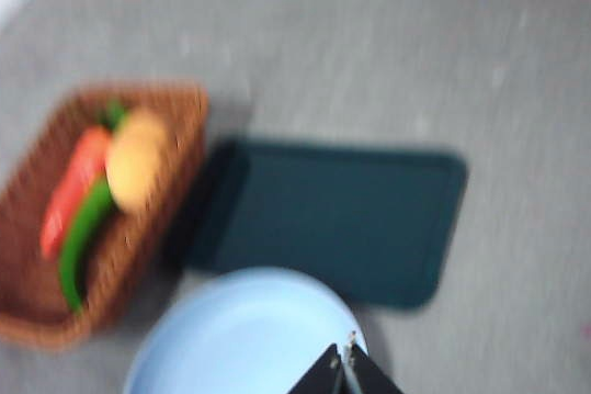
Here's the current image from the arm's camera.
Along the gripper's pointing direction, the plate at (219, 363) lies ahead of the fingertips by 0.242 m.
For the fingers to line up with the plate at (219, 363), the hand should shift 0.103 m left.
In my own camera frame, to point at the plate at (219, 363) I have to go down.
